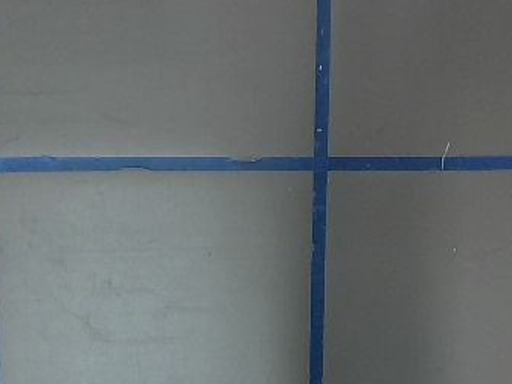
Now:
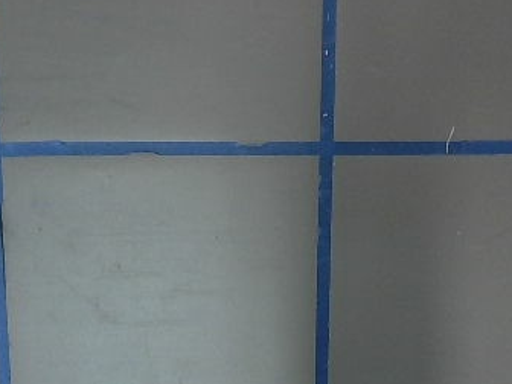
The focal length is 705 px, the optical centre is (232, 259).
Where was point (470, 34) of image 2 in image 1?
[465, 48]
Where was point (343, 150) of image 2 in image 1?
[337, 165]
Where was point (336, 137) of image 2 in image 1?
[330, 153]
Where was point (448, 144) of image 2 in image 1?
[443, 159]
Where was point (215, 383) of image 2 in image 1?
out of view
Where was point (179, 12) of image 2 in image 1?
[170, 26]
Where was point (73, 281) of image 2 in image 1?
[63, 298]
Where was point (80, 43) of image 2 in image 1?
[69, 57]
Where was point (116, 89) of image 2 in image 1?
[107, 103]
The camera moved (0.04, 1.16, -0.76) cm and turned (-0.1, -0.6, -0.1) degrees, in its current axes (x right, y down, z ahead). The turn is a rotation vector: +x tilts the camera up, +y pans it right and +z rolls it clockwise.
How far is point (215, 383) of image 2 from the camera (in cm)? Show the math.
Same point in image 1: out of view, so can't triangulate
Estimated depth: about 53.3 cm
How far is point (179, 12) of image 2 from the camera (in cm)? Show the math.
Same point in image 1: (170, 26)
Lens distortion: small
Without the rotation = (170, 26) rotated by (0.1, 0.6, 0.1) degrees = (178, 25)
Disparity in y = 25 - 12 = 13 px
Pixels from centre = 25 - 259 = -234 px
Depth = (focal length * move down - pixels from centre * move ahead) / disparity = (705 * 1.16 - (-234) * (-0.76)) / 13 = (817.8 - 177.84) / 13 = 639.96 / 13 = 49.2 cm
